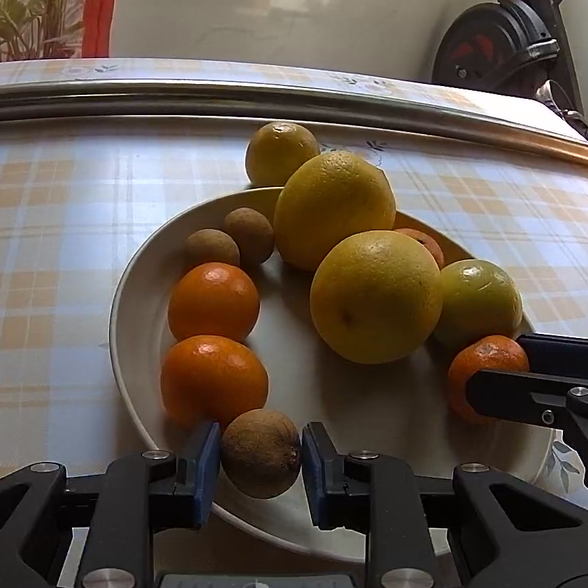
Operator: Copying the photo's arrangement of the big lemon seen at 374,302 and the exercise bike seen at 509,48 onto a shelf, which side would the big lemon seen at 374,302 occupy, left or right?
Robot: left
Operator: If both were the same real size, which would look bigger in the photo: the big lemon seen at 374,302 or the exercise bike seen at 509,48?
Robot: the big lemon
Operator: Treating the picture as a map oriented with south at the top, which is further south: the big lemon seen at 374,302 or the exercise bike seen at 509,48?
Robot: the exercise bike
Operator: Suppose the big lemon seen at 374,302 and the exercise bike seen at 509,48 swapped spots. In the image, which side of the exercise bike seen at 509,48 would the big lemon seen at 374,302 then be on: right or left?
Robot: right
